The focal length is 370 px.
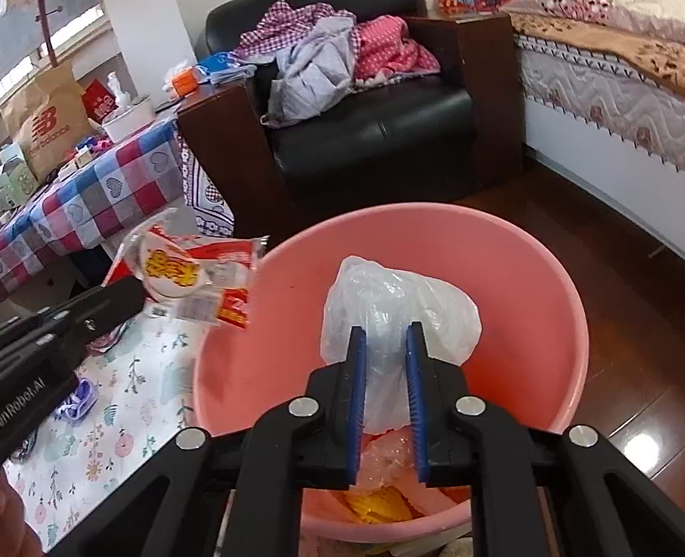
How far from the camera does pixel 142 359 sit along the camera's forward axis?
0.285 m

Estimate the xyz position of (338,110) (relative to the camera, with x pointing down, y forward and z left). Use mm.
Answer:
(-433, 893, 18)

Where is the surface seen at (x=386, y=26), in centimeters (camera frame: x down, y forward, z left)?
(-73.9, 90.4, -11.4)

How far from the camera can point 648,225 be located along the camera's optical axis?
25.35 inches

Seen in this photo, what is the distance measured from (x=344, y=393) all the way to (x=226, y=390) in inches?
5.74

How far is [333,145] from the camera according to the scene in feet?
2.784

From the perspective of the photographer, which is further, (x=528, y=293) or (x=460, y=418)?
(x=528, y=293)

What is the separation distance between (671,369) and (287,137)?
3.354 feet

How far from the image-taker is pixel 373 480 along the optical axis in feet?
0.875

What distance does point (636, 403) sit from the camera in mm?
502

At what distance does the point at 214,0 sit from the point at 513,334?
5.009ft

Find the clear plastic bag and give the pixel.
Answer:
[395,301]

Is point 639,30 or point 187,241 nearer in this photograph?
point 187,241

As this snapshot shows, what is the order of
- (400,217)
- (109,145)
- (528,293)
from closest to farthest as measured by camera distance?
(528,293)
(400,217)
(109,145)

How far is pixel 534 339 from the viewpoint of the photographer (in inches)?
8.58

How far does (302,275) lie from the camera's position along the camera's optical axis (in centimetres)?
27.9

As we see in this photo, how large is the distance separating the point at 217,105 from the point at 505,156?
0.820 metres

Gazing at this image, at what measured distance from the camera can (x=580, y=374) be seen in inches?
5.17

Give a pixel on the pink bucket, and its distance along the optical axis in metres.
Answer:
[534,265], 0.197 metres
